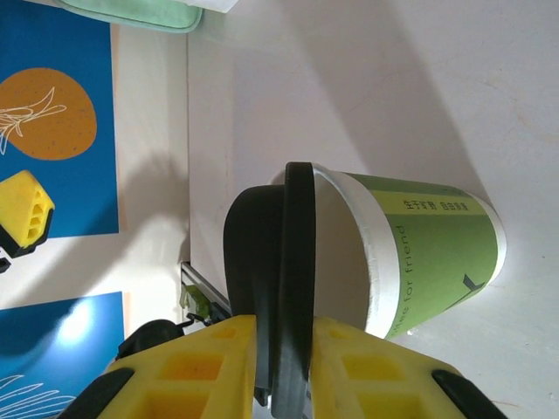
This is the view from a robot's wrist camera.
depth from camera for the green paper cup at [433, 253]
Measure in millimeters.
~129 mm
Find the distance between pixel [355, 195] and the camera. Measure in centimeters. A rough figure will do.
~12 cm
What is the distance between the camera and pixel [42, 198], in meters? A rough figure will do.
~0.28 m
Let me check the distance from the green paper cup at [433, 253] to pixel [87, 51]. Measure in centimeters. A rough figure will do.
~72 cm
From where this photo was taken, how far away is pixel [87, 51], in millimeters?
~629 mm
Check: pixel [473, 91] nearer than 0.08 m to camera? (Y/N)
N
